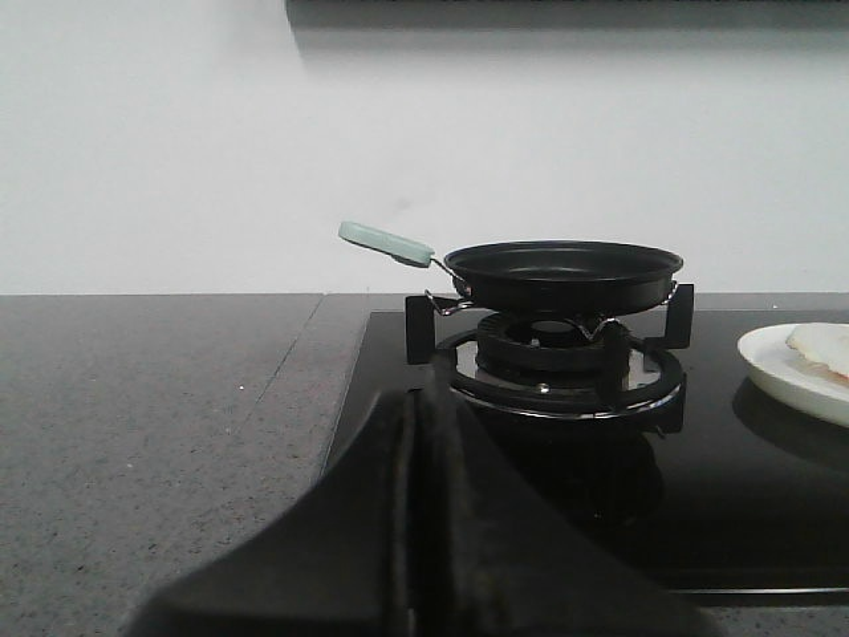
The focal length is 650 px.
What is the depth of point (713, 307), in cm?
68.1
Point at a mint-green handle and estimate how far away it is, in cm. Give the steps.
Location: (405, 251)
Opposite edges: (338, 229), (430, 259)
Size in pixels = √((430 − 338)² + (259 − 229)²) = 97 px
True size ≈ 6.0 cm
Depth = focal length × true size ÷ size in pixels = 650 × 6.0 ÷ 97 = 40.2 cm
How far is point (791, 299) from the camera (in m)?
0.709
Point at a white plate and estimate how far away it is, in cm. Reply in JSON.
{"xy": [793, 381], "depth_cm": 39.5}
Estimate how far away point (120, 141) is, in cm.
70.0
